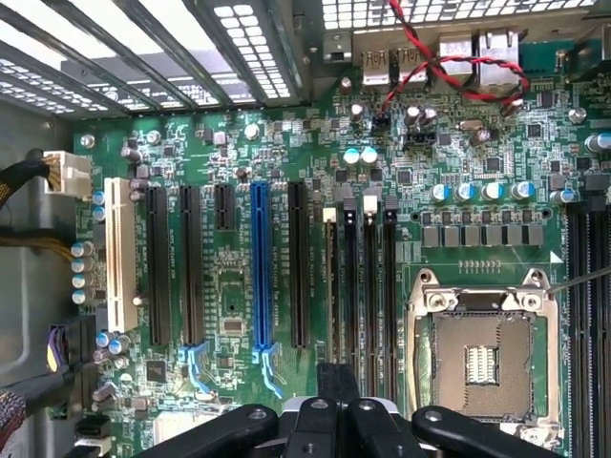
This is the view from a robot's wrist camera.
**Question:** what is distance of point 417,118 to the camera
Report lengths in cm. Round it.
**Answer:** 20 centimeters

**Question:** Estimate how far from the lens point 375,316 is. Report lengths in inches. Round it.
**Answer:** 8 inches

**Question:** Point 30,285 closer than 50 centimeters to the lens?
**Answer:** yes

